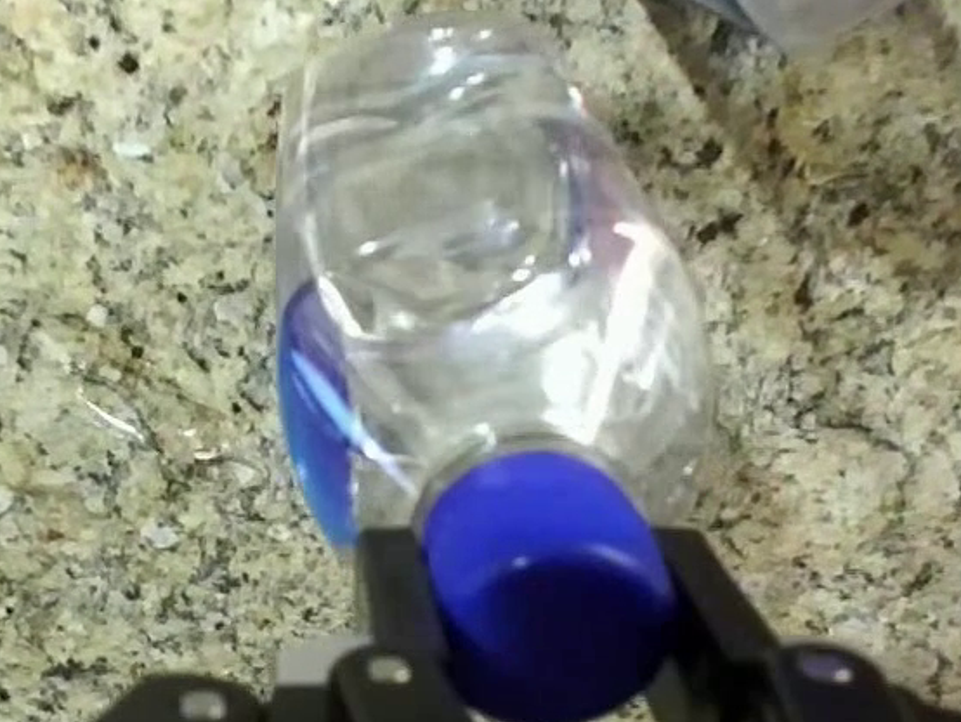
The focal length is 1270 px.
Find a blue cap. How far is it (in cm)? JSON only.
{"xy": [547, 568], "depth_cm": 15.1}
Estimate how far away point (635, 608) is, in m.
0.152
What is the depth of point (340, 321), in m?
0.199
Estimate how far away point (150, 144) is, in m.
0.414
